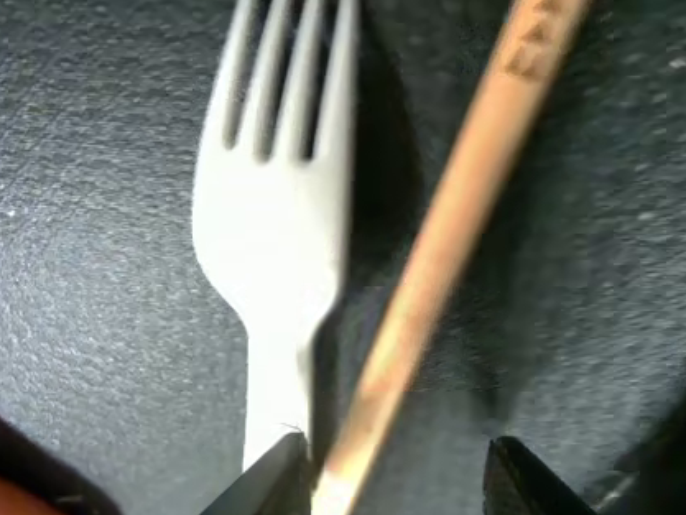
Give the pixel coordinates of a white plastic fork.
=> 277,201
Ranking the spot at pixel 553,66 and the spot at pixel 288,320 by distance from the camera, which comes out farther?
=> The spot at pixel 288,320
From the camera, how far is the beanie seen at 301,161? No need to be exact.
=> Not visible
In this picture, how far from the camera is the spot at pixel 553,124? No need to be exact.
=> Approximately 7 cm
